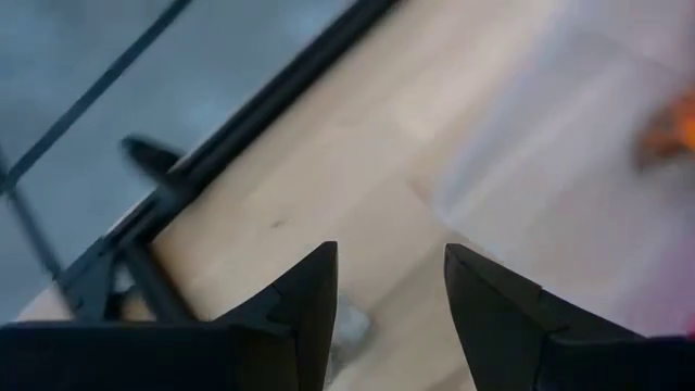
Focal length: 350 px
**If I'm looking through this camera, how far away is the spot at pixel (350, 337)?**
The spot at pixel (350, 337) sits about 24.9 centimeters away.

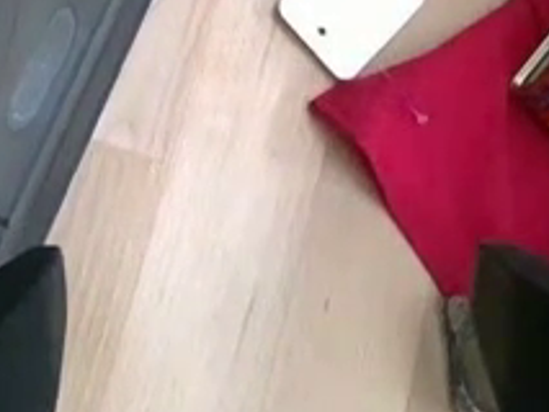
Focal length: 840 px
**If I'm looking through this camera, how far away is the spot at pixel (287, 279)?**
The spot at pixel (287, 279) sits about 26.7 centimeters away.

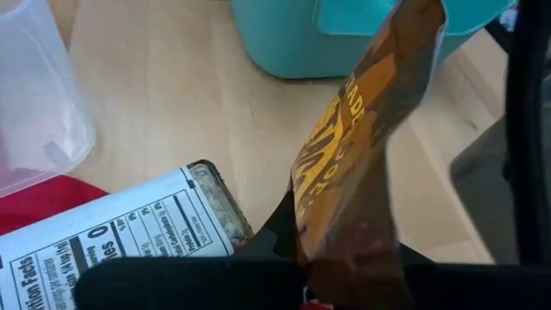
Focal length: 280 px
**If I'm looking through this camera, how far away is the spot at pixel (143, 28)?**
The spot at pixel (143, 28) sits about 21.1 centimeters away.

